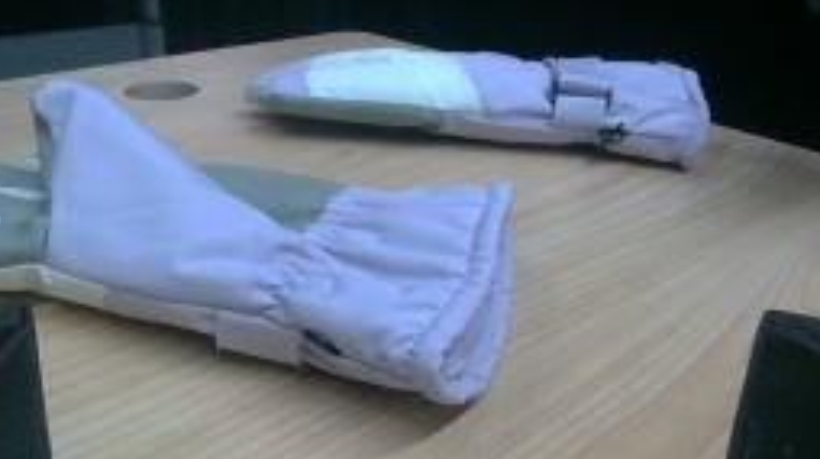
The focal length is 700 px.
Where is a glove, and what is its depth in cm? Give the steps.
Position in the image: (621, 105)
Opposite edges: (295, 65), (708, 119)
Apparent size = sqrt((708 - 295)**2 + (119 - 65)**2) = 417 px
Physical size ~ 22.3 cm
Depth = focal length * physical size / apparent size = 700 * 22.3 / 417 = 37.4 cm
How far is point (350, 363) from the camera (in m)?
0.195
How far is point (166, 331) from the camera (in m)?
0.233
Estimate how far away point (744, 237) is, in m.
0.304
